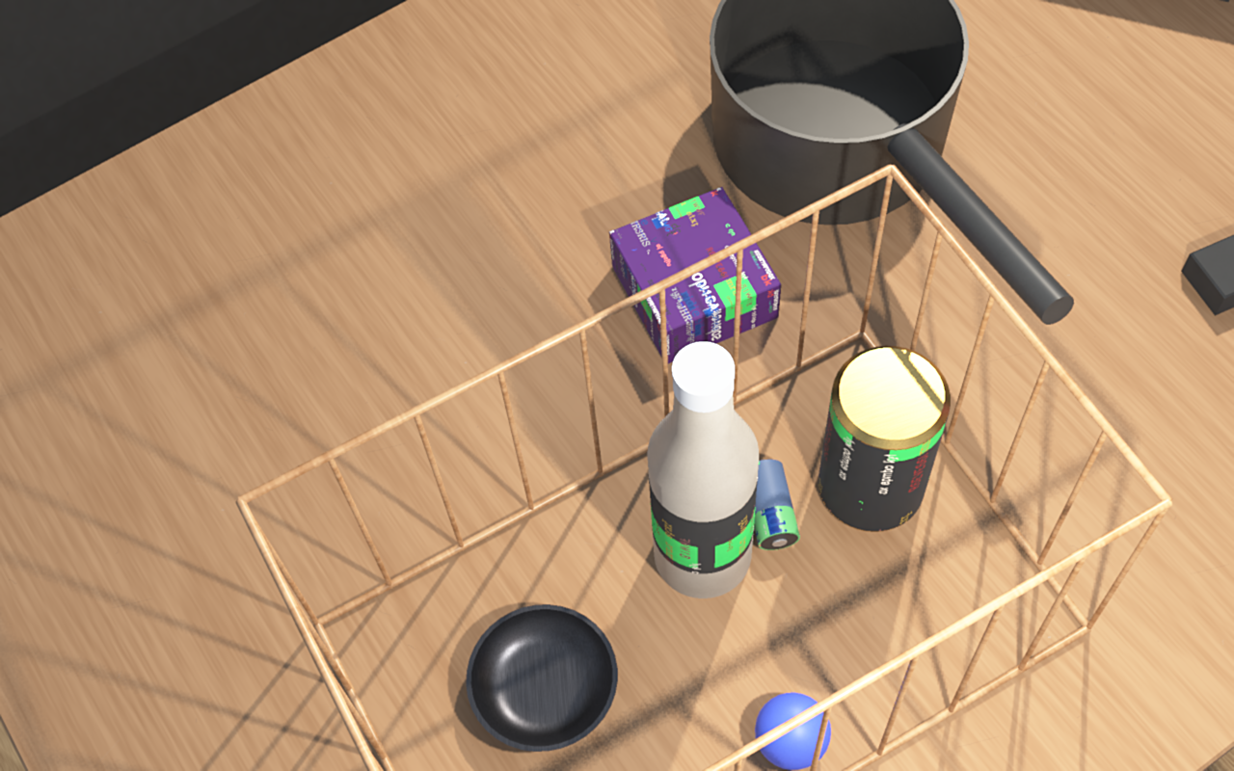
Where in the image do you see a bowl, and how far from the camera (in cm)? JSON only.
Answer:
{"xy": [542, 677], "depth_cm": 91.6}

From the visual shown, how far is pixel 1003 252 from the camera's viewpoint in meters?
0.912

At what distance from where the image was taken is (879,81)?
111.9 centimetres

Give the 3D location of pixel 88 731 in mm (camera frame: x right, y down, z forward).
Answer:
(-313, 205, 917)

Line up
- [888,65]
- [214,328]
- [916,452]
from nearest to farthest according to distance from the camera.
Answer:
1. [916,452]
2. [214,328]
3. [888,65]

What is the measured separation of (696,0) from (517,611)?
507 millimetres

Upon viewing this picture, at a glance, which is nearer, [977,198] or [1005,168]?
[977,198]

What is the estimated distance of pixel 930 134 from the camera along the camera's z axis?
1012 mm

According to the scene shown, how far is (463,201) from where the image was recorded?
1090 millimetres

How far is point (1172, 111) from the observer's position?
3.604 feet

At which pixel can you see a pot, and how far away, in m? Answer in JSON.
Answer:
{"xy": [853, 95], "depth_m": 1.114}

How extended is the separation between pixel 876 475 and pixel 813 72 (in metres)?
0.370

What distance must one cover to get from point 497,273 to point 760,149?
19.6cm

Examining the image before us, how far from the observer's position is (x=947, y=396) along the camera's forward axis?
0.862 metres

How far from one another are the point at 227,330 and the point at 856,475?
1.444 ft

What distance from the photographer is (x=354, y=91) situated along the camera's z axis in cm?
114.3

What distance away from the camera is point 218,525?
0.978 metres

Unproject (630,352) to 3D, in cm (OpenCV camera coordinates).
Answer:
(0.9, -2.2, 102.5)

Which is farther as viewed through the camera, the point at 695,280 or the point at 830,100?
the point at 830,100
